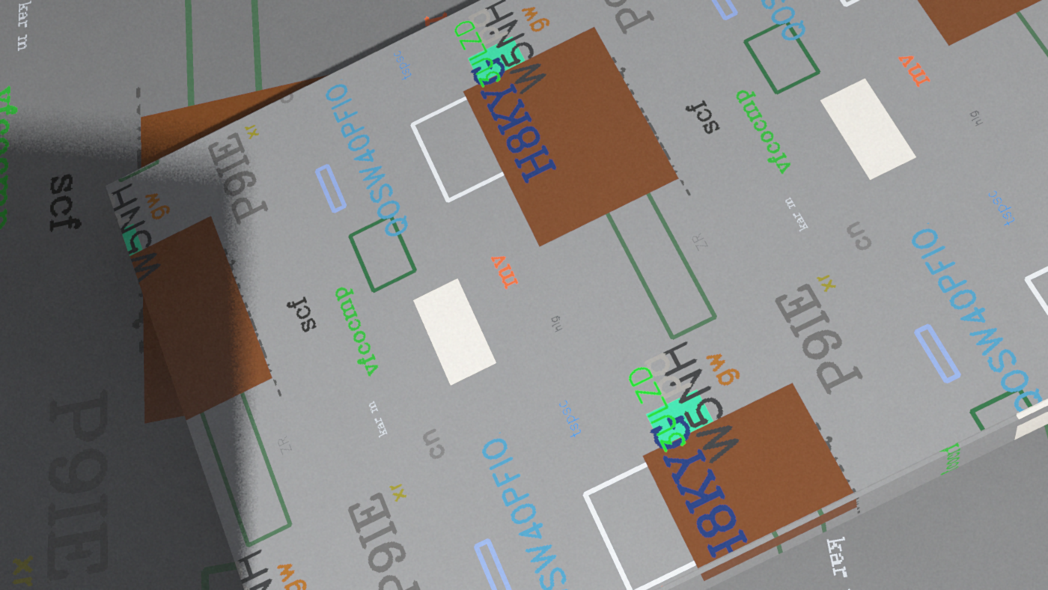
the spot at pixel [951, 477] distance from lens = 13.3 inches.
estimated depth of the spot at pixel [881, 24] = 14.5 inches.
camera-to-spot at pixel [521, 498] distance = 13.4 inches.
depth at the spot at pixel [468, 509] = 13.5 inches.
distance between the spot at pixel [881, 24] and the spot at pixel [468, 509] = 5.8 inches.
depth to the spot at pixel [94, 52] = 17.1 inches.
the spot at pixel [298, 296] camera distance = 14.7 inches.
